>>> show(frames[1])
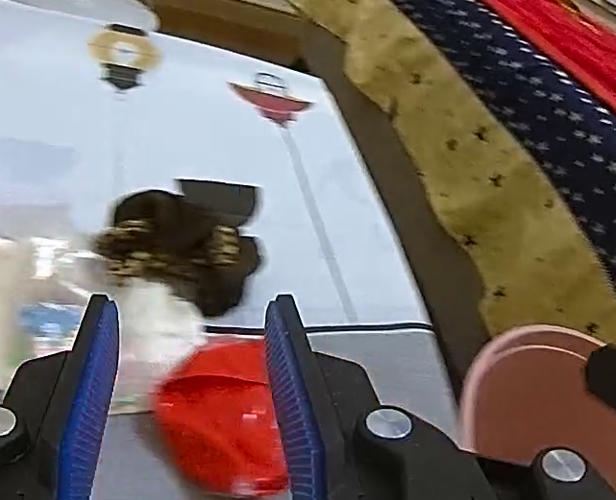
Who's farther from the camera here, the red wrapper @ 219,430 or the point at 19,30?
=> I think the point at 19,30.
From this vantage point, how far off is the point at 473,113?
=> Depth: 0.681 meters.
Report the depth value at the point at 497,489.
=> About 0.078 meters from the camera.
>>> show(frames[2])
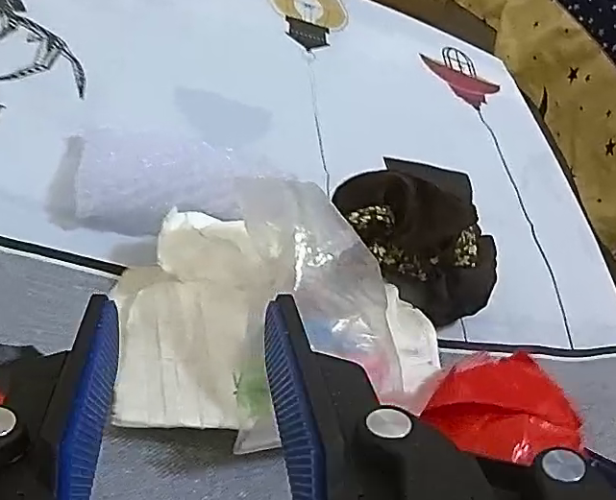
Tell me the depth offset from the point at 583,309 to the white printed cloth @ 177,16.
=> Looks like 0.051 meters.
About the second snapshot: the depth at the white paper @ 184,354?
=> Roughly 0.181 meters from the viewpoint.
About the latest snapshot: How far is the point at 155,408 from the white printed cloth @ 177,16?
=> About 0.274 meters, straight-line.
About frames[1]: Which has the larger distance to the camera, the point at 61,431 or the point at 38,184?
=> The point at 38,184 is the farther one.
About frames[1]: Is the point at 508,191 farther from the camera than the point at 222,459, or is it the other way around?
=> The point at 508,191 lies farther out.
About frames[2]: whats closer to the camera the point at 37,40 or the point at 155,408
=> I'd say the point at 155,408.
